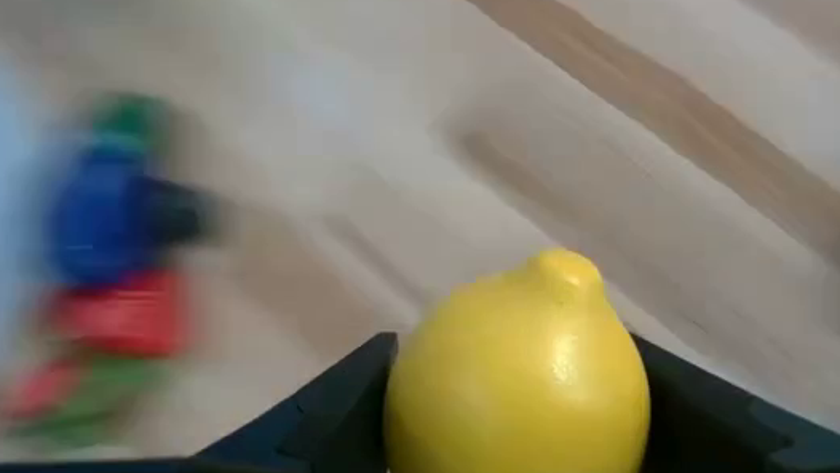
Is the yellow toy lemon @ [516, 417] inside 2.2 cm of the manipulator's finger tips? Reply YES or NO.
NO
